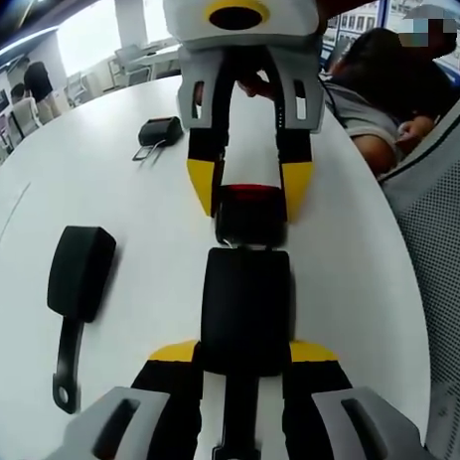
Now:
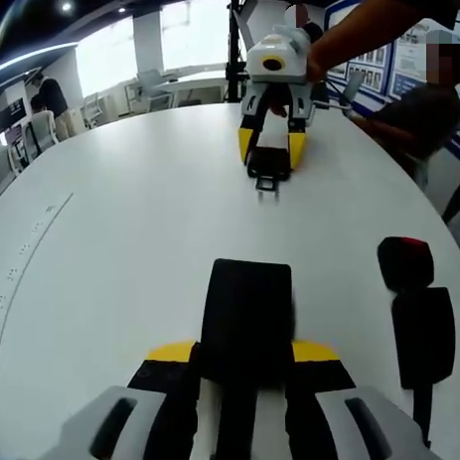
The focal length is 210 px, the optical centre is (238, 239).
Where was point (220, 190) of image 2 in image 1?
[116, 163]
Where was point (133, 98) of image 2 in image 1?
[118, 72]
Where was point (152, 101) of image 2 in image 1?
[131, 76]
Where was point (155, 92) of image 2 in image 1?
[133, 67]
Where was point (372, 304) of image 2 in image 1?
[198, 264]
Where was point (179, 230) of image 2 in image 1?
[78, 202]
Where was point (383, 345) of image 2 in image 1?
[198, 310]
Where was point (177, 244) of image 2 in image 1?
[74, 212]
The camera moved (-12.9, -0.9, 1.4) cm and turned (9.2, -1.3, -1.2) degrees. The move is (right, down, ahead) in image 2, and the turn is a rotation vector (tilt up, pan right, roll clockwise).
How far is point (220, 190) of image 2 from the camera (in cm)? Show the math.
Match in image 1: (116, 163)
Lens distortion: too large to triangulate
Depth ≈ 22.8 cm
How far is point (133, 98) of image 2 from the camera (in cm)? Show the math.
Match in image 1: (118, 72)
Lens distortion: too large to triangulate
Depth ≈ 330.7 cm
